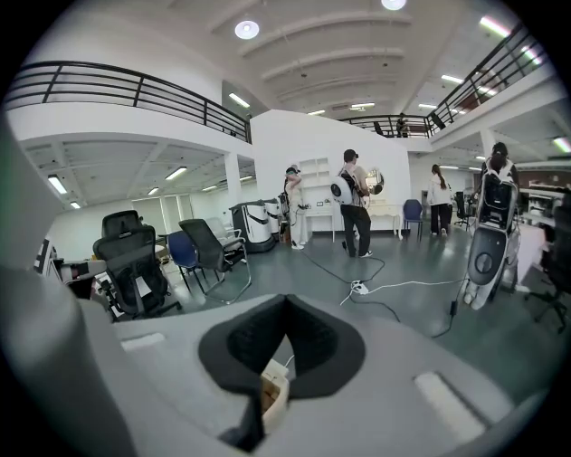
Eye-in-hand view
> Quick one: the surface at 206,144 or the surface at 232,243, which is farther out from the camera?
the surface at 206,144
> Give the range difference of the surface at 303,245 relative to the surface at 385,301.
roughly 1.87 m
> Verify: the surface at 355,252 has smaller depth from the camera than the surface at 281,119.
yes
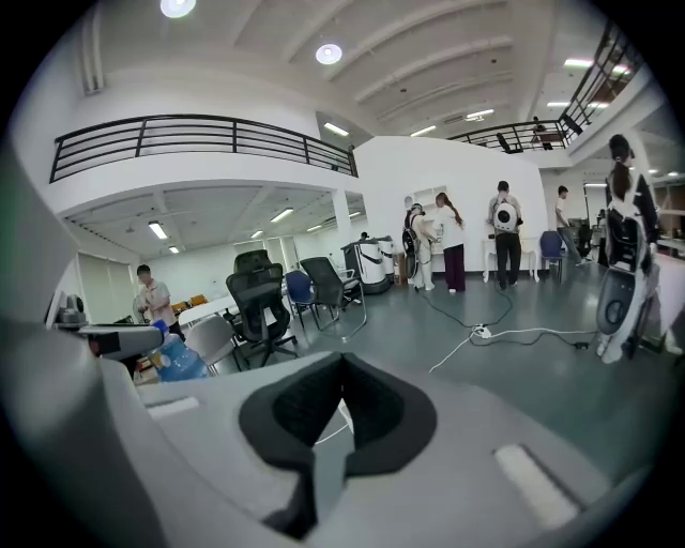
> Quick one: the surface at 384,209 or the surface at 374,286, which is farther out from the camera?
the surface at 384,209
> Give the range difference of the surface at 343,138 relative to the surface at 273,153.
roughly 3.04 m
> Verify: the surface at 248,246 has smaller depth from the camera than the surface at 375,291.
no
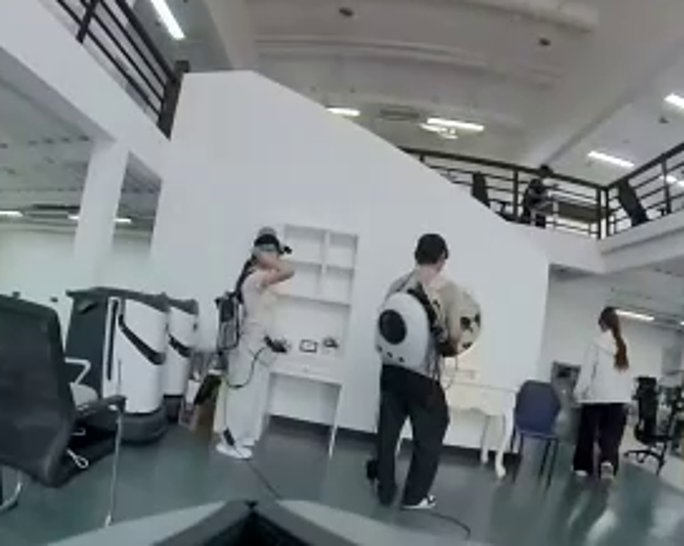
> Quick one: the surface at 539,451 or the surface at 292,411, which is farther out from the camera?
the surface at 539,451
> Give the range difference of the surface at 559,124 relative to the surface at 521,172.
roughly 1.43 m
> Verify: the surface at 458,142 has smaller depth from the camera than the surface at 333,252.
no
